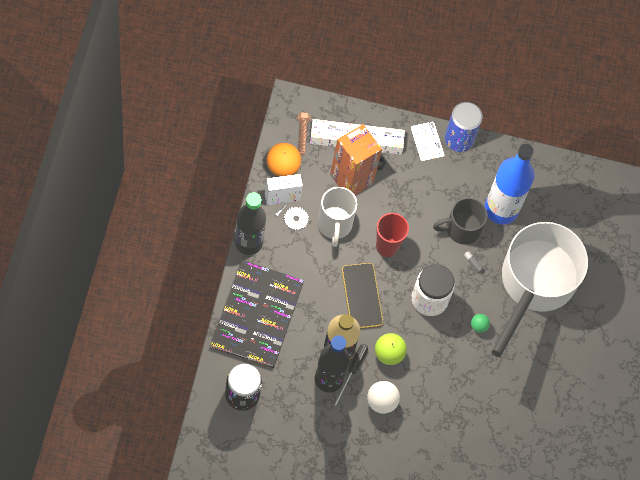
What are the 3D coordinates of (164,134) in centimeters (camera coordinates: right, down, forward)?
(-40.2, -27.3, 500.7)

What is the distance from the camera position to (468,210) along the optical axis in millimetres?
4177

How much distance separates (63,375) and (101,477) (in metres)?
0.275

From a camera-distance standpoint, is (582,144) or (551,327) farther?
(582,144)

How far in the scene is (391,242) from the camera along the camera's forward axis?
4.036m

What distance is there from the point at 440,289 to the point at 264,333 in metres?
0.378

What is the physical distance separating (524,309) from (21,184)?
1.521m

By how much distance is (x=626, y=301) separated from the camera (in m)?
4.145

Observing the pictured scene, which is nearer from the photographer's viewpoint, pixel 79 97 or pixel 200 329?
pixel 79 97

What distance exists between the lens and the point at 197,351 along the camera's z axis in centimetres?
479.3

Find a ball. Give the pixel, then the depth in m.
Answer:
(383,397), 3.953 m

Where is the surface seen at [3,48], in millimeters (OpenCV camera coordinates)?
(-828, -501, 5064)

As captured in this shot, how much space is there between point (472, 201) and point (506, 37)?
1172 millimetres

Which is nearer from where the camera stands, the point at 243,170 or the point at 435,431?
the point at 435,431

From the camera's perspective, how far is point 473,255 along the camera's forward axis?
4157 millimetres

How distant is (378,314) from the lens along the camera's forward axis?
13.388 feet

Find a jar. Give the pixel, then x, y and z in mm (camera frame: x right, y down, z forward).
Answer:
(243,387), at (-154, 297, 3893)

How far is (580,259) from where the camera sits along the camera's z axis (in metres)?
4.116

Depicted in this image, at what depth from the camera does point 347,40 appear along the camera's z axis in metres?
5.152
